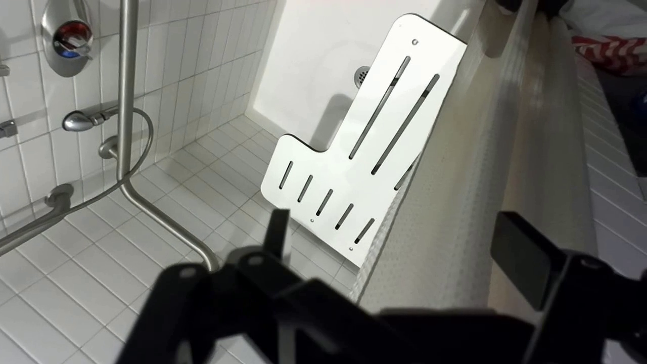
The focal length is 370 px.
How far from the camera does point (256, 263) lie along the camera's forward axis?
0.11 m

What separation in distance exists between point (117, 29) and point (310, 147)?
0.65 metres

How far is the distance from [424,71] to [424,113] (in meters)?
0.12

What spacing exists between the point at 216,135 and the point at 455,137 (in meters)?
1.42

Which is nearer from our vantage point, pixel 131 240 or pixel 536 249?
pixel 536 249

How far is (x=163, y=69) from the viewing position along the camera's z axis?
1.15 meters

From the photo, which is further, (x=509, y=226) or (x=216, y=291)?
(x=509, y=226)

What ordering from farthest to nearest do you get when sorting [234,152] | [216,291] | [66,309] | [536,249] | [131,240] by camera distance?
[234,152] → [131,240] → [66,309] → [536,249] → [216,291]

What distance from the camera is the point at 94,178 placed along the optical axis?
1.18 m

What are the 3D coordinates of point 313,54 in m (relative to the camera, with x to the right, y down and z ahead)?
(-0.046, -0.565, 1.646)

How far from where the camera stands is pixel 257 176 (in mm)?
1623

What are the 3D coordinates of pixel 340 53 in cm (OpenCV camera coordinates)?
(7.1, -55.2, 159.5)

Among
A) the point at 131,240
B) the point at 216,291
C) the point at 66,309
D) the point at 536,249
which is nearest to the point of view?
the point at 216,291

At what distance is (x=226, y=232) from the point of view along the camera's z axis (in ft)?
4.48

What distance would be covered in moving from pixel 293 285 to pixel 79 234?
1.29 meters

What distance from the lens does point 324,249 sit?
1496 millimetres

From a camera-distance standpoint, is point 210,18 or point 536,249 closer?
point 536,249

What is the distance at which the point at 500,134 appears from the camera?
1.272 ft

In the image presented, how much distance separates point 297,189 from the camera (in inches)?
55.32

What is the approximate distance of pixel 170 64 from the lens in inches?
45.87

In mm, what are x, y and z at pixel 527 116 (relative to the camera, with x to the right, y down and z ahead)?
(278, -90, 507)

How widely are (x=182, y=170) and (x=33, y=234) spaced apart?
0.56 m

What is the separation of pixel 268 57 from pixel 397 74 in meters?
0.90
